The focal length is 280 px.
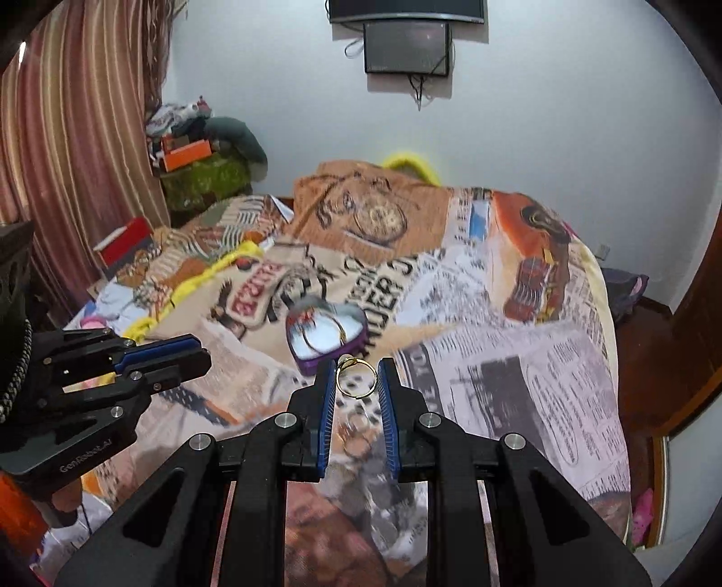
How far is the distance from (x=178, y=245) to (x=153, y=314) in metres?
0.33

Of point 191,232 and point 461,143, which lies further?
point 461,143

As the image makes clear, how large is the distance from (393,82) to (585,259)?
114.1cm

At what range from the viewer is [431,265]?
436 mm

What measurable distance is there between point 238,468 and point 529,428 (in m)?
0.26

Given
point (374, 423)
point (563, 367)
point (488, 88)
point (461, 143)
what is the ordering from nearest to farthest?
1. point (374, 423)
2. point (563, 367)
3. point (488, 88)
4. point (461, 143)

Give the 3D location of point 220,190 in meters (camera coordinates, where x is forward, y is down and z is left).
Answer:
(1.426, -0.634, 0.771)

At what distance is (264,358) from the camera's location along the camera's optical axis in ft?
1.06

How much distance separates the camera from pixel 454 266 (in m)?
0.44

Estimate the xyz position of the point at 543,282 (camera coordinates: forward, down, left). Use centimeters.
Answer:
(44.0, -3.1, -36.6)

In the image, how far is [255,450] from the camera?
6.3 cm

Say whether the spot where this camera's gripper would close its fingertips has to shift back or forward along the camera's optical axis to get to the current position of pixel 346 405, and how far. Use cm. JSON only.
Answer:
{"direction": "forward", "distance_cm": 10.2}

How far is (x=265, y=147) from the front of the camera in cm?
148.8

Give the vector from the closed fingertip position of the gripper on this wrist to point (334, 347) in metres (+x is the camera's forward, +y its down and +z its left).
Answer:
(0.170, 0.016, 0.020)

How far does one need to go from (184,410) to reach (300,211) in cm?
52.2

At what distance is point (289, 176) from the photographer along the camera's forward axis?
1.57 m

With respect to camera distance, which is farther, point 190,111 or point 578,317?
point 190,111

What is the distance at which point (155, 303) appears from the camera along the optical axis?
0.64 meters

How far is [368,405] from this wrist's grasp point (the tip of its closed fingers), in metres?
0.12

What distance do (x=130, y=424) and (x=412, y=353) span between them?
0.25 m

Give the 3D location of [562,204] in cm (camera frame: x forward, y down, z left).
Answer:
(105.7, -47.8, -106.8)

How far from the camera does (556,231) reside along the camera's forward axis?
511mm

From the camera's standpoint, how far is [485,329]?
30.5cm

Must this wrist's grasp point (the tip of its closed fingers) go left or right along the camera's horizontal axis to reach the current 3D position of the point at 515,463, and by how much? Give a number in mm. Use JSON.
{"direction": "right", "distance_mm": 42}

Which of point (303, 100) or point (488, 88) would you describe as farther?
point (303, 100)

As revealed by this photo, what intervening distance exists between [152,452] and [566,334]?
525mm

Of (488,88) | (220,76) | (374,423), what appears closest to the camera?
(374,423)
